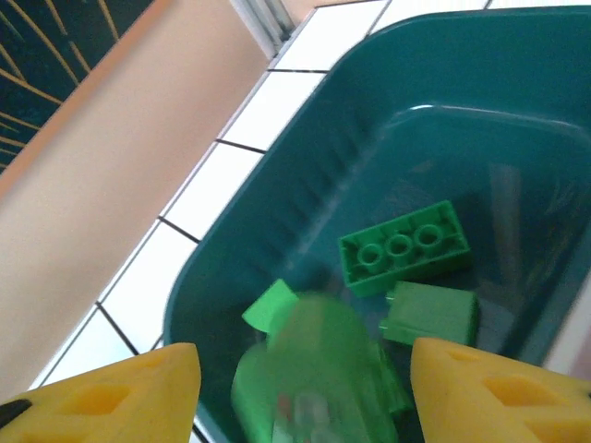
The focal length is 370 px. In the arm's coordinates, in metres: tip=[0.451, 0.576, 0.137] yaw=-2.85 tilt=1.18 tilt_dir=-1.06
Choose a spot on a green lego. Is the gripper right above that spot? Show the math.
Green lego: pixel (421, 244)
Spot straight below the gripper: (401, 417)
Gap right in the picture ≈ 0.026 m
Gap up in the picture ≈ 0.078 m
Picture right, in the arm's axes = (cos(yaw), sin(yaw)) = (cos(-2.85), sin(-2.85)) = (-0.958, -0.287)
Picture up, in the arm's axes = (-sin(yaw), cos(yaw)) = (0.287, -0.958)
Move = gap right × picture right + gap up × picture up = 0.026 × (-0.958, -0.287) + 0.078 × (0.287, -0.958) = (-0.003, -0.082) m
Goal = tip + move = (0.451, 0.576) + (-0.003, -0.082) = (0.448, 0.494) m
Length of the move = √((-0.003)² + (-0.082)²) = 0.082 m
Lined up (within 0.02 m)? 0.082 ≥ 0.02, so no
